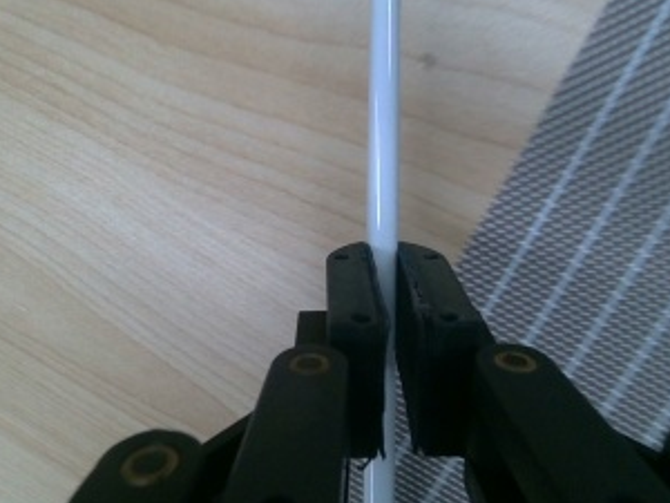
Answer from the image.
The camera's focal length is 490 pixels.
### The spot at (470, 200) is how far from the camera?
122 millimeters

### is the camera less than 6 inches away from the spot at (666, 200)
yes

